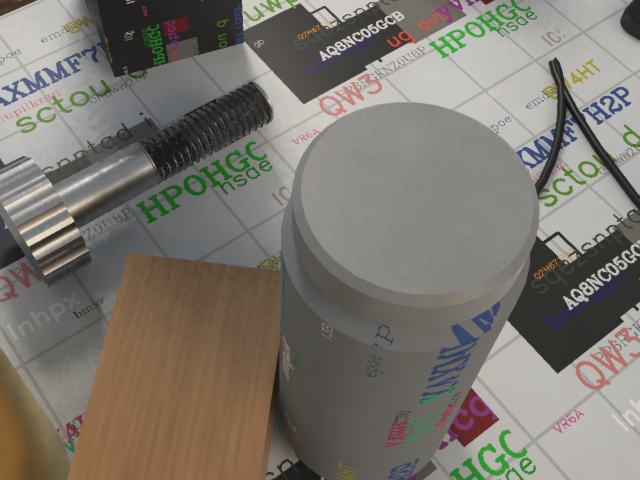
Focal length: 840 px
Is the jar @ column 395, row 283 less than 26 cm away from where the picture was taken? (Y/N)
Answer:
Y
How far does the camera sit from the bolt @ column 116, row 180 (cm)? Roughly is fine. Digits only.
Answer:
33
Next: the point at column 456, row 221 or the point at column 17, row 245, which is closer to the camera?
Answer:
point at column 456, row 221
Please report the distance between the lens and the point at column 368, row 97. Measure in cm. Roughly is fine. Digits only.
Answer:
40
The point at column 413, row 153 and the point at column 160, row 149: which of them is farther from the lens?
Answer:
point at column 160, row 149
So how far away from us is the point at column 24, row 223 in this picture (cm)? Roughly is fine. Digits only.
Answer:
30
